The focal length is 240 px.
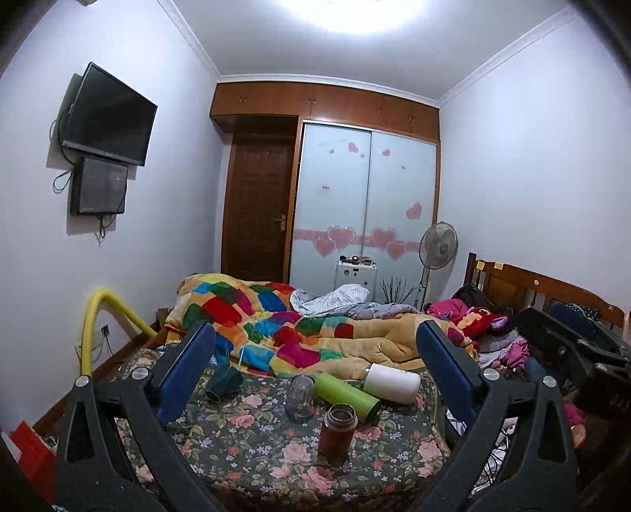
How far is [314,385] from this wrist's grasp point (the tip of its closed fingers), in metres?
0.425

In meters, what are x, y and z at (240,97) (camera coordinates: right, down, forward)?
(-0.827, -1.705, 2.162)

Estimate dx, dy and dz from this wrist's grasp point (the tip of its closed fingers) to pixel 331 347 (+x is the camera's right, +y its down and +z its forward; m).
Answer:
(0.060, 0.338, 0.791)

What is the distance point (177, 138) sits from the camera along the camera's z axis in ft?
5.489

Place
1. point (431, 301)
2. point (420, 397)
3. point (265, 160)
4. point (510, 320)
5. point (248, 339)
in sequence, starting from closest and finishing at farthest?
point (420, 397), point (248, 339), point (510, 320), point (431, 301), point (265, 160)

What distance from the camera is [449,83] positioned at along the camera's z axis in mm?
1720

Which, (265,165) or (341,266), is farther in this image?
(265,165)

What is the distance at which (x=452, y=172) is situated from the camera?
6.798 ft

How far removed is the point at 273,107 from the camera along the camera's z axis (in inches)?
86.36

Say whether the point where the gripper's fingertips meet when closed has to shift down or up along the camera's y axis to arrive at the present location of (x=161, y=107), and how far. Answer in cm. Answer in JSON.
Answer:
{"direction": "up", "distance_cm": 115.0}

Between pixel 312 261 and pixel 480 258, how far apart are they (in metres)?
1.591

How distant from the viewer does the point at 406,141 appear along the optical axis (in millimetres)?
2292

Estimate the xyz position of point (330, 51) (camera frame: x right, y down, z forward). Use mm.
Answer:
(132, -1836, 1628)

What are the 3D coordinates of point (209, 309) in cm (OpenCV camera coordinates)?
(-44.2, 23.0, 92.4)

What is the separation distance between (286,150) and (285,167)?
23.0 cm

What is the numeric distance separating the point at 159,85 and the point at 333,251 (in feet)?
7.237

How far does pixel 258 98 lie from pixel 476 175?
2277 mm

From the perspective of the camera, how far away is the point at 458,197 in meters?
1.973

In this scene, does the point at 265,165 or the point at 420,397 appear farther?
the point at 265,165

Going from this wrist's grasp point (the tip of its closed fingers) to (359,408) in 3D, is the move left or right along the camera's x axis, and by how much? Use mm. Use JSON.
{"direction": "right", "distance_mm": 92}

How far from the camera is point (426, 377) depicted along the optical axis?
655mm

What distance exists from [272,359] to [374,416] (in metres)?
0.440

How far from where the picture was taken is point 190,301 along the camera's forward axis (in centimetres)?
97.0

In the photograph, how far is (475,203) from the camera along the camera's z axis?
1713 millimetres

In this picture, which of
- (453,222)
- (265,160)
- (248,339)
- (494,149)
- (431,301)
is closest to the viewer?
(248,339)

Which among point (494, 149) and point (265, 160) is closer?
point (494, 149)

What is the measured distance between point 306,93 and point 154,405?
2.755 m
